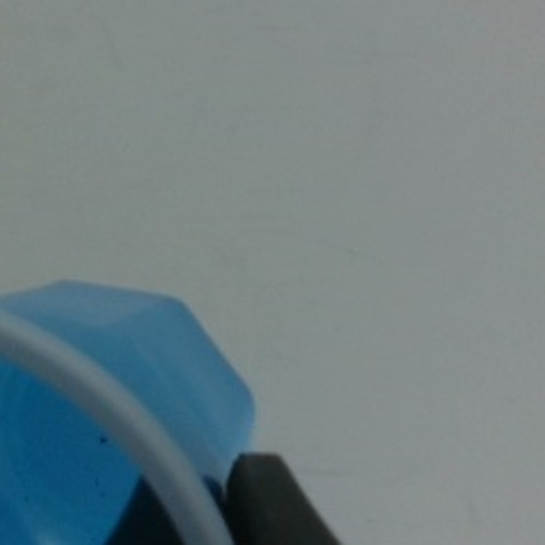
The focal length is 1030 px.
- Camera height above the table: 36.7 centimetres
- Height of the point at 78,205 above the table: 0.0 centimetres
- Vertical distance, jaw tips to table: 24.6 centimetres
